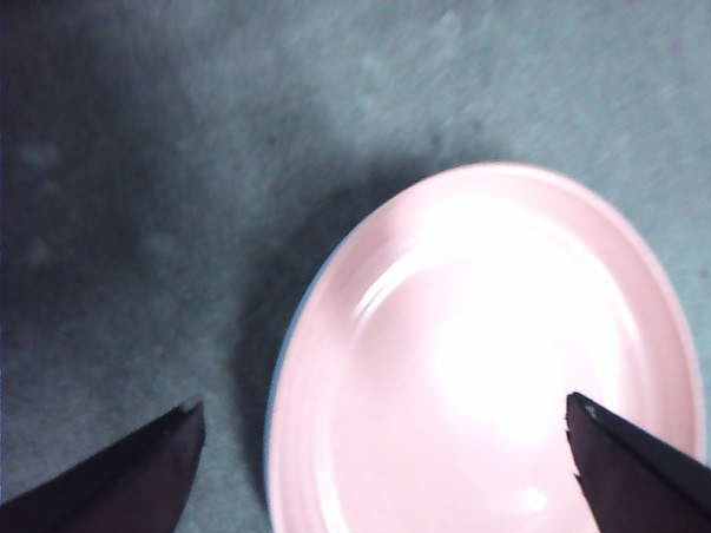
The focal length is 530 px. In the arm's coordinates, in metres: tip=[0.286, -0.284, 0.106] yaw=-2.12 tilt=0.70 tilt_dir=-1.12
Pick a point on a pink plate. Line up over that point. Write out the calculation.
Pink plate: pixel (493, 291)
Going straight down, the gripper lands at: (306, 408)
Offset right in the image ≈ 0.084 m
Offset up in the image ≈ 0.048 m
Image right, in the arm's axes = (cos(yaw), sin(yaw)) = (cos(-2.12), sin(-2.12)) = (-0.522, -0.853)
Image up, in the arm's axes = (-sin(yaw), cos(yaw)) = (0.853, -0.522)
Move = offset right × image right + offset up × image up = 0.084 × (-0.522, -0.853) + 0.048 × (0.853, -0.522) = (-0.003, -0.097) m
New position = tip + move = (0.286, -0.284) + (-0.003, -0.097) = (0.283, -0.381) m
Length of the move = √((-0.003)² + (-0.097)²) = 0.097 m
Lined up to begin with (within 0.02 m)? 0.097 ≥ 0.02, so no
